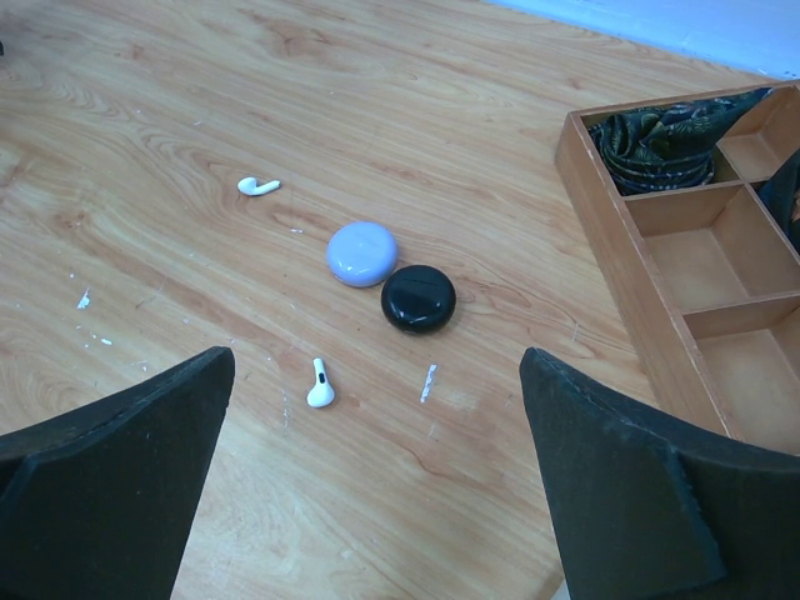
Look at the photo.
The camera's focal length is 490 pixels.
To reach the small white earbud at column 320, row 396, the hand has to go left.
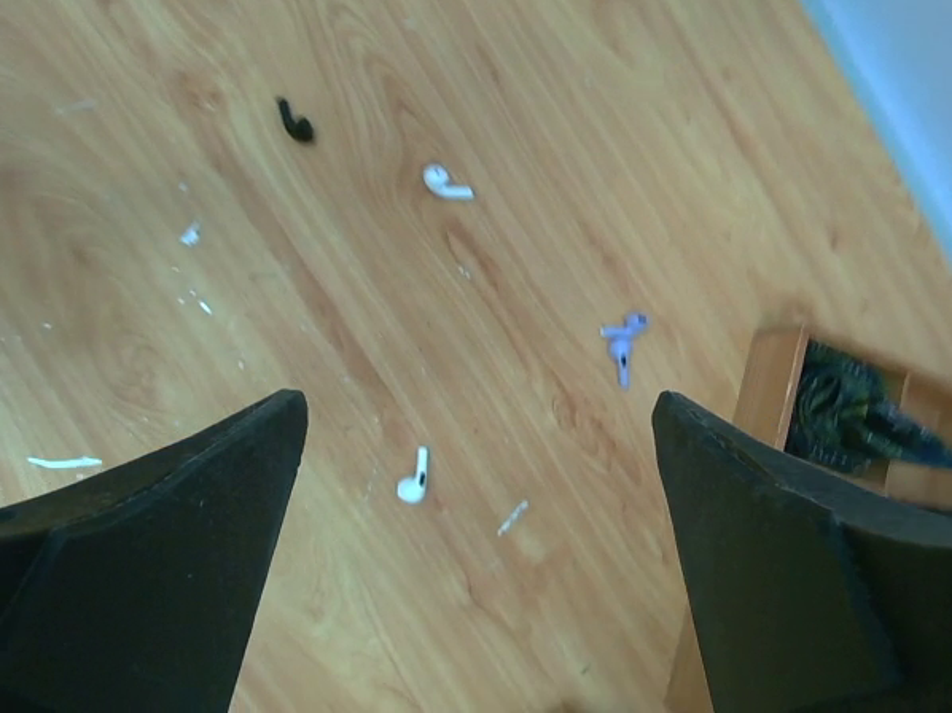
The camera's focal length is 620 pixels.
To reach the white earbud at column 436, row 175, the hand has to go left.
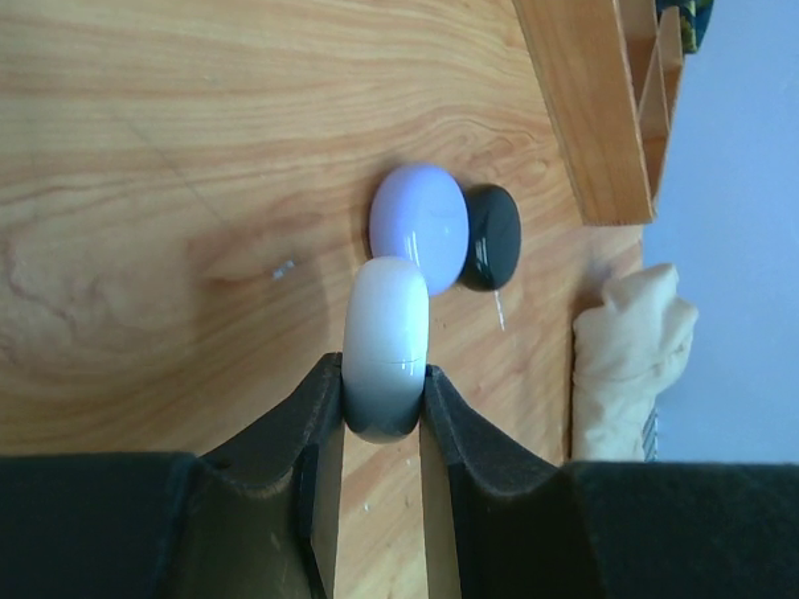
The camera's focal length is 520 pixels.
To reach the beige cloth at column 632, row 341, the hand has to go right.
